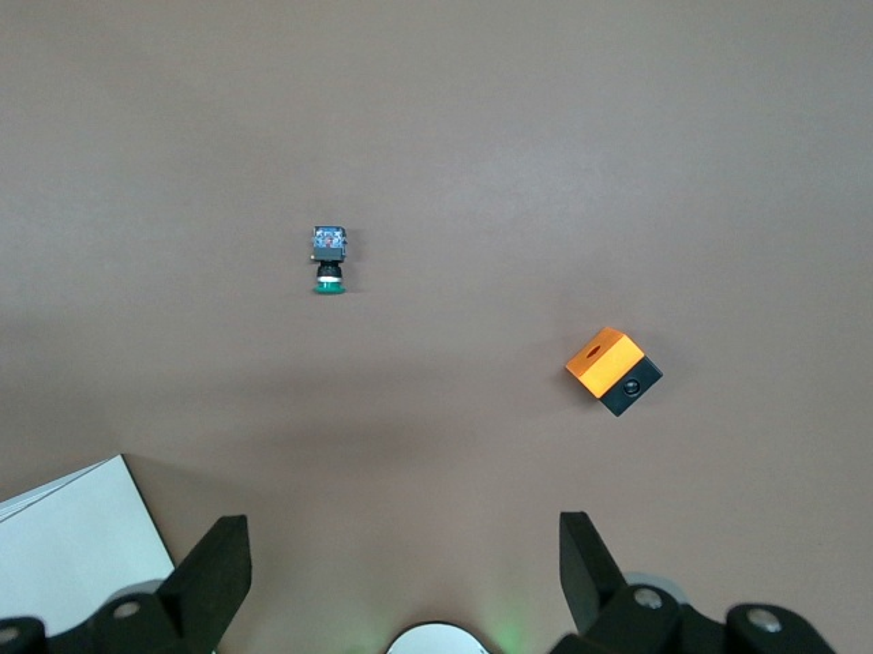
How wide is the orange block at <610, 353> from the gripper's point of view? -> The orange block at <610, 353>: about 7.0 centimeters.
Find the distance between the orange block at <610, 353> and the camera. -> Close to 58.3 centimeters.
